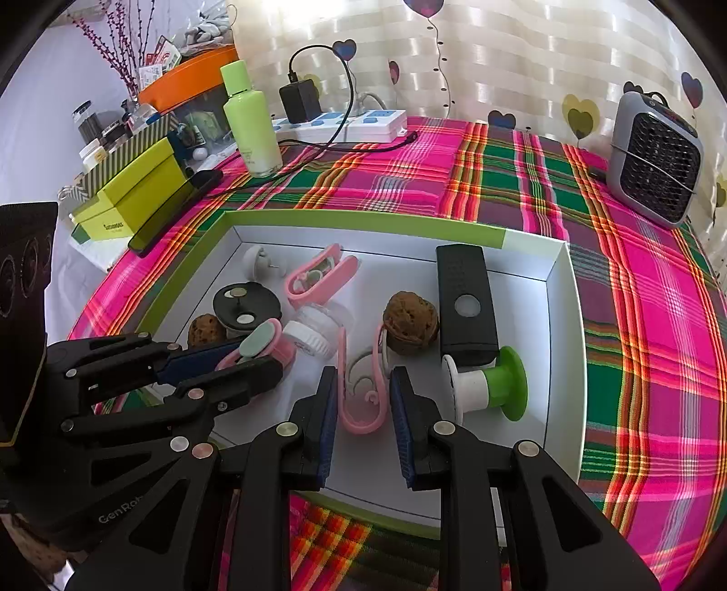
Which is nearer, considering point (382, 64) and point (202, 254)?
point (202, 254)

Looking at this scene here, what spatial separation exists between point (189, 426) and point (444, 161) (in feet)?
0.994

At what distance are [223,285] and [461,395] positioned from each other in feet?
0.598

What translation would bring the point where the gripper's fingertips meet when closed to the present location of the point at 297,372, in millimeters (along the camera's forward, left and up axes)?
(17, 36, 0)

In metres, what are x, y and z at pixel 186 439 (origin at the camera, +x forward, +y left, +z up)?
(0.071, 0.058, -0.044)

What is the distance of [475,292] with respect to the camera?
0.130 m

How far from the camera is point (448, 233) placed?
5.92 inches

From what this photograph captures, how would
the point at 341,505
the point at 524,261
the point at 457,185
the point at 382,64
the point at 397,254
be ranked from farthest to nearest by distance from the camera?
1. the point at 382,64
2. the point at 457,185
3. the point at 397,254
4. the point at 524,261
5. the point at 341,505

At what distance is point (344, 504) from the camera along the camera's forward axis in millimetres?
81

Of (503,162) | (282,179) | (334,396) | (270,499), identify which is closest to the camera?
(270,499)

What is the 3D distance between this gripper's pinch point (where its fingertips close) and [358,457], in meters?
0.036

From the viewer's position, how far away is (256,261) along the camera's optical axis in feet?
0.568

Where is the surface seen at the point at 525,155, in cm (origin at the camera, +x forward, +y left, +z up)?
(25.6, -19.6, 17.8)

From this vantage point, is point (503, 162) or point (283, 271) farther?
point (503, 162)

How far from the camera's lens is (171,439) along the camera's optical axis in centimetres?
7.0

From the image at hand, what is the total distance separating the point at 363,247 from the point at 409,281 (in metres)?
0.039

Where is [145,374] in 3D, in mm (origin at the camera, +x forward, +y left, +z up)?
(109, 111, -36)

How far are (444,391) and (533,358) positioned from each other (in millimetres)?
53

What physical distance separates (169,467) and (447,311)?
0.129m

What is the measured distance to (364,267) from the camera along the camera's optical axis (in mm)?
180

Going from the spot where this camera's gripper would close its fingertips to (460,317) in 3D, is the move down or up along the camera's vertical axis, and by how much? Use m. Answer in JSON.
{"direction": "up", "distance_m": 0.031}

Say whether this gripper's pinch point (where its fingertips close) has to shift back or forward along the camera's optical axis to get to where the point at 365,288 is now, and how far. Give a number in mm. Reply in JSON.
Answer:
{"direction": "forward", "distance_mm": 41}

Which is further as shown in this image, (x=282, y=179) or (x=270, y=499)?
(x=282, y=179)

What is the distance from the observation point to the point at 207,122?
0.395 meters

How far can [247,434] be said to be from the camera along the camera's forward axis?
128 mm

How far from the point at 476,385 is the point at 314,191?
0.229 meters

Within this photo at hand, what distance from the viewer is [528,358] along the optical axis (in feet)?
0.415
